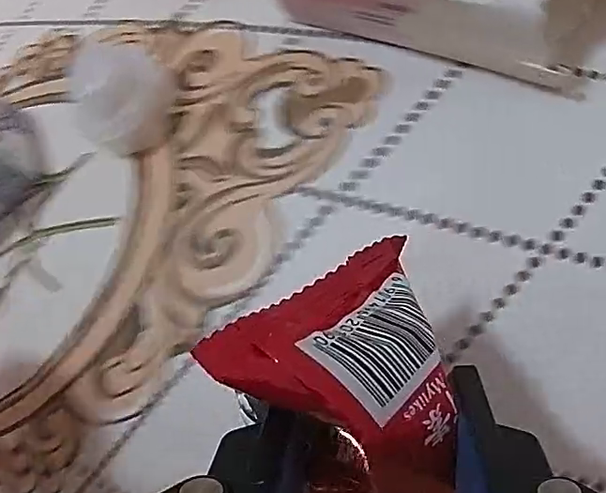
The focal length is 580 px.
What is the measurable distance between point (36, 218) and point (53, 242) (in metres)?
0.017

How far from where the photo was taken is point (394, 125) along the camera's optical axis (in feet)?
0.564

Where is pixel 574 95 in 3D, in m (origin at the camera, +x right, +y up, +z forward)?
(0.079, 0.045, 0.153)

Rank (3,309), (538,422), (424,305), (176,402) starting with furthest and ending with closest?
(3,309)
(176,402)
(424,305)
(538,422)

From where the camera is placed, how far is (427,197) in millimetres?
162

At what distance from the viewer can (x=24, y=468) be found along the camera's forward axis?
0.629 ft

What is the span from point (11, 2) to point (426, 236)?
288mm

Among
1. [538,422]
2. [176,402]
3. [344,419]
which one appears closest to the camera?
[344,419]

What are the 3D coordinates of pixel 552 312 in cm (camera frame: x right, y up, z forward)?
(6.4, -1.7, 13.9)

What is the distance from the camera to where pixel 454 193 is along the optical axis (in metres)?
0.159

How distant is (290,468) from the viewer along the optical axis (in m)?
0.088

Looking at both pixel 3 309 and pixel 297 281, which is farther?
pixel 3 309

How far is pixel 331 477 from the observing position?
9.9 cm

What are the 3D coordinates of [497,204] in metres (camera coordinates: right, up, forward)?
(0.053, 0.012, 0.153)

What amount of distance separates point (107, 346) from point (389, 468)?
5.05 inches

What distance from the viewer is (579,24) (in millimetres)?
149

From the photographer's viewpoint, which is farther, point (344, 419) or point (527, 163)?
point (527, 163)

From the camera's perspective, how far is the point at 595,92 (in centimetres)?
15.0

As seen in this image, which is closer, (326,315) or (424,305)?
(326,315)

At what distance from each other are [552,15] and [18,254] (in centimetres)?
21.5

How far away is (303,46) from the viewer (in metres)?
0.194

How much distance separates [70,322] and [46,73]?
127 mm
